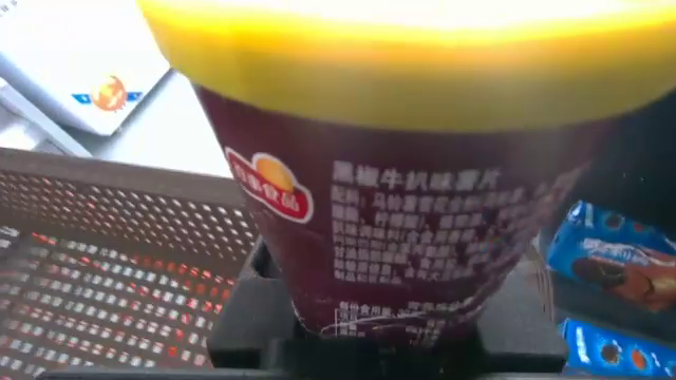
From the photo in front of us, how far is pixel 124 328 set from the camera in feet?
0.787

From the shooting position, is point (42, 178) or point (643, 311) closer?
point (42, 178)

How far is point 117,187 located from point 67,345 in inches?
4.78

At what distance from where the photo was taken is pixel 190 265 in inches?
10.14

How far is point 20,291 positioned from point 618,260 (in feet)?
1.958

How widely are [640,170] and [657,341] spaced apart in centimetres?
18.7

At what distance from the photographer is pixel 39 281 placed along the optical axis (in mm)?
266

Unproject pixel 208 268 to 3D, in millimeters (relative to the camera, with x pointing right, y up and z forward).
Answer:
(-95, -55, 255)

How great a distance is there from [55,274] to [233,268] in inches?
5.78

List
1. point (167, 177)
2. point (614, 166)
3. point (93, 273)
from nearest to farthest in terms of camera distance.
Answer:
point (167, 177) < point (93, 273) < point (614, 166)

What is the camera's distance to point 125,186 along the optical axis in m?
0.215

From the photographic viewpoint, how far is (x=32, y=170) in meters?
0.231

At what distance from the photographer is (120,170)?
22.4cm

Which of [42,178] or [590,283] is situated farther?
[590,283]

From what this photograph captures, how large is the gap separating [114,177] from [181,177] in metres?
0.045

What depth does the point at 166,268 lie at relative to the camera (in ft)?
0.852

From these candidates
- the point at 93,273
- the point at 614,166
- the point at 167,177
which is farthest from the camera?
the point at 614,166

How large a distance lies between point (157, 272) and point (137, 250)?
0.025 metres

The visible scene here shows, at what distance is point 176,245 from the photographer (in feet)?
0.808

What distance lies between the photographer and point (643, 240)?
40.2cm

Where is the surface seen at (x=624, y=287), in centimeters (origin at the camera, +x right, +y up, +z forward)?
(35.6, -11.8, 43.3)

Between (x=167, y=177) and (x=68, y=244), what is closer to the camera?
(x=167, y=177)

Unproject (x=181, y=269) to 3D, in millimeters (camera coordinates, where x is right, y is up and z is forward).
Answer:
(-117, -57, 258)
